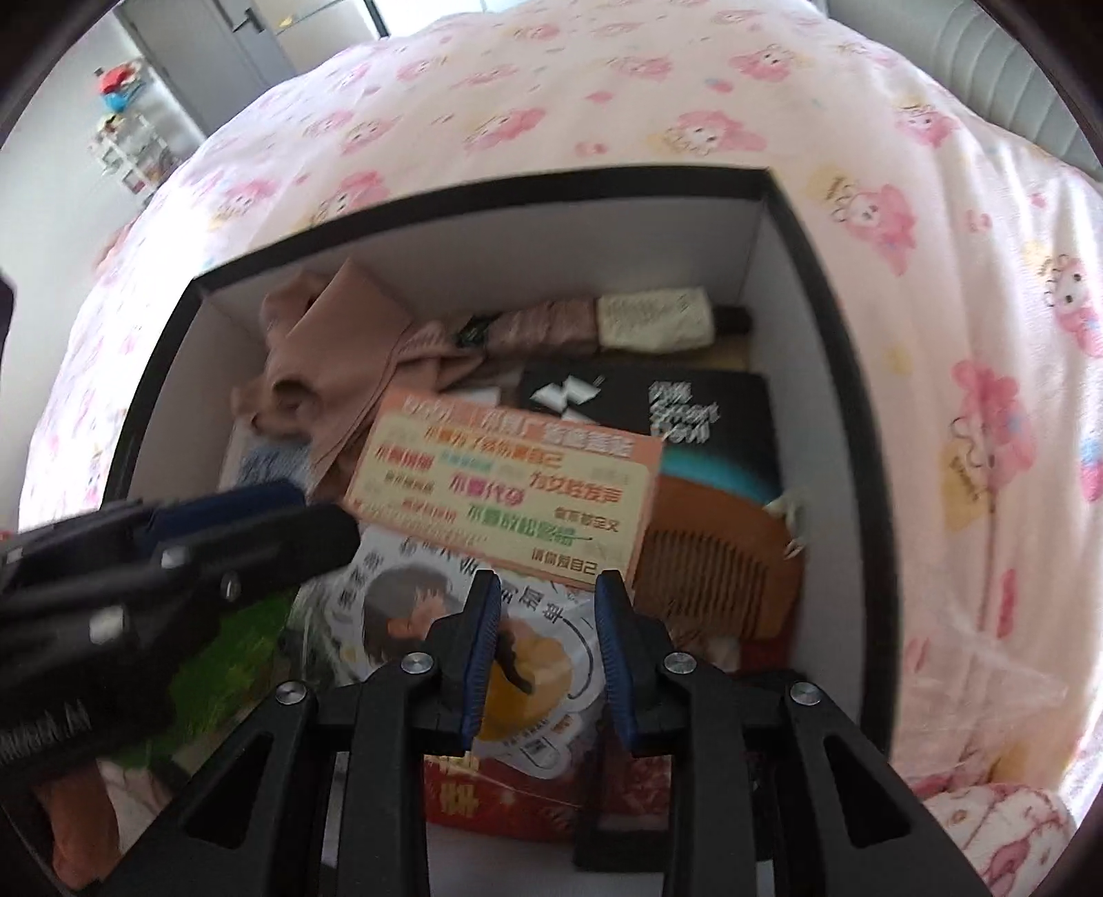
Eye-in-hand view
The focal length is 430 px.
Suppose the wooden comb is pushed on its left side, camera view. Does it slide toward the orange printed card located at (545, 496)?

no

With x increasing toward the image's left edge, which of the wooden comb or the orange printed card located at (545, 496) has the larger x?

the orange printed card

